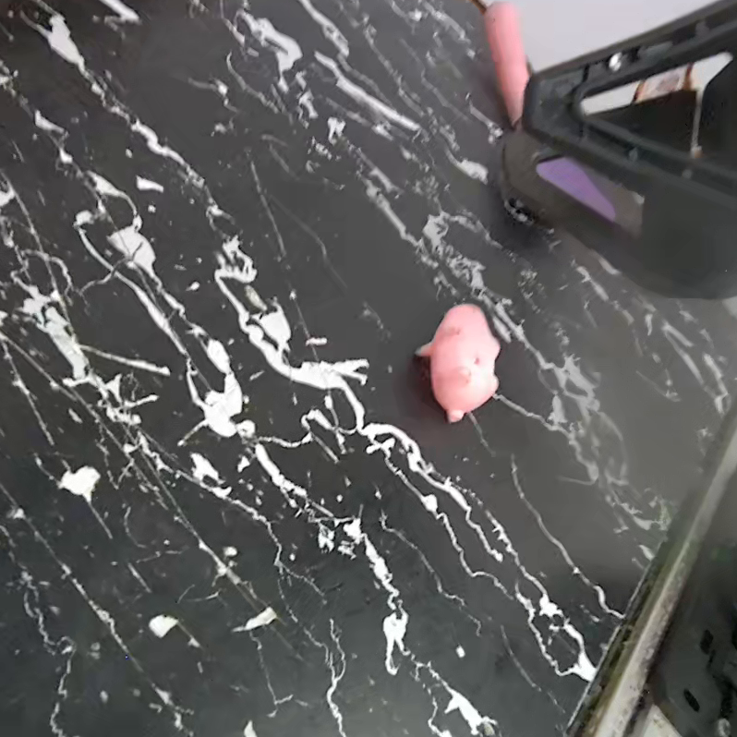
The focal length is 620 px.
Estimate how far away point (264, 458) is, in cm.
23.8
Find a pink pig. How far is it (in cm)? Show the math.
Pixel: (464, 346)
Opposite edges: (442, 321), (483, 402)
Size in pixels = sqrt((483 - 442)^2 + (402 - 321)^2) = 91 px
True size: about 4.0 cm
Depth = focal length * true size / size in pixels = 620 * 4.0 / 91 = 27.3 cm
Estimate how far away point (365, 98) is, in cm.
38.5
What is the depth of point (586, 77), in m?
0.164
